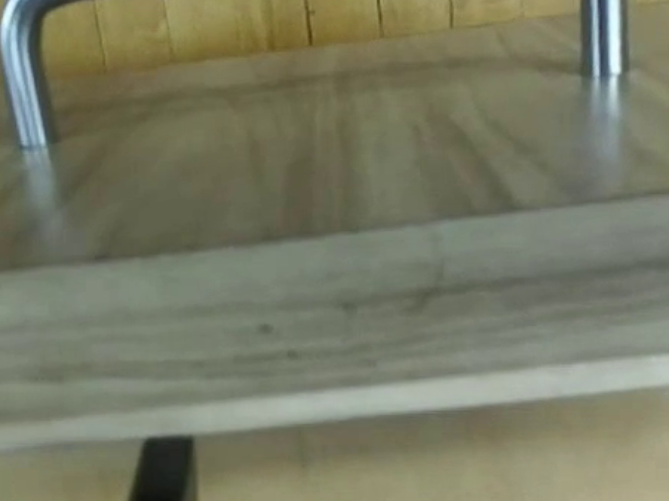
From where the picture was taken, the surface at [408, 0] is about 0.91 m away.
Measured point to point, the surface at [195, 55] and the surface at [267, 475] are 0.70 m apart.
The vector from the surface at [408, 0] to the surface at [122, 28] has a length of 0.24 m.
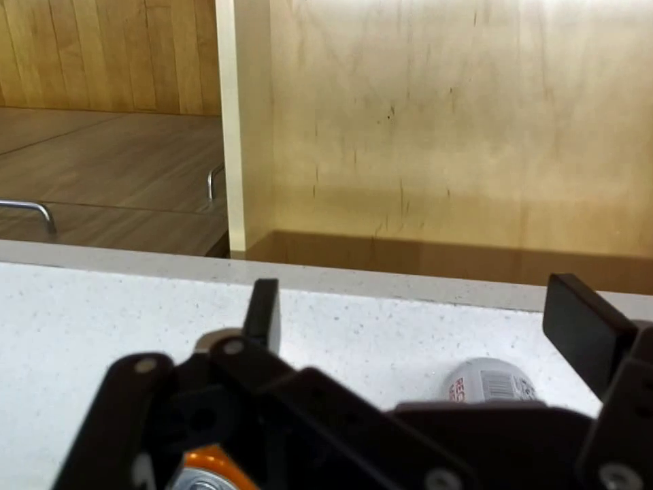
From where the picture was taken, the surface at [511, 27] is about 0.38 m away.
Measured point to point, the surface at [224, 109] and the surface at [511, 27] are 0.22 m apart.
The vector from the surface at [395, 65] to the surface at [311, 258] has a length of 0.19 m.
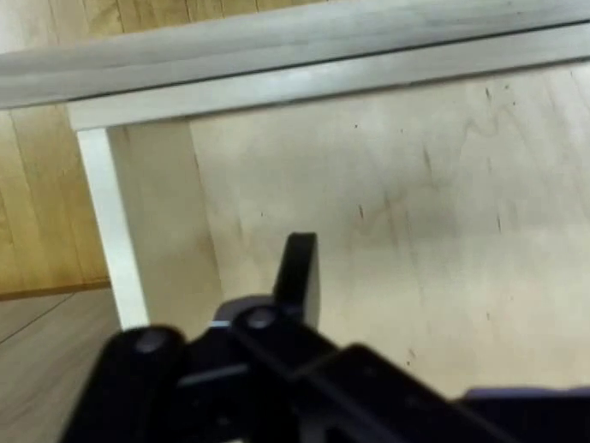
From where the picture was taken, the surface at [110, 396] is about 0.10 m away.
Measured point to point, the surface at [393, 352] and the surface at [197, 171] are 0.15 m apart.
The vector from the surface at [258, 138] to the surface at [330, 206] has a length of 0.05 m.
